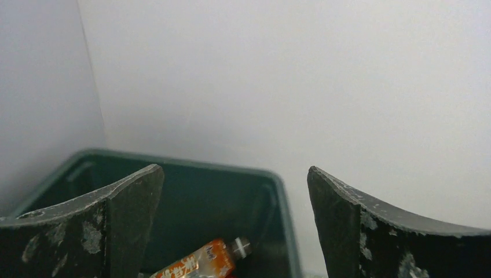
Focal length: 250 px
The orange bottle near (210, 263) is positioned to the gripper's left.
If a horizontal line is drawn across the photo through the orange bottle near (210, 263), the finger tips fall above it.
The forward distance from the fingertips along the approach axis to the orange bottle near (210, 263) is 0.6 centimeters.
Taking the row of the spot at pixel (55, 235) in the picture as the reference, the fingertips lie above it.
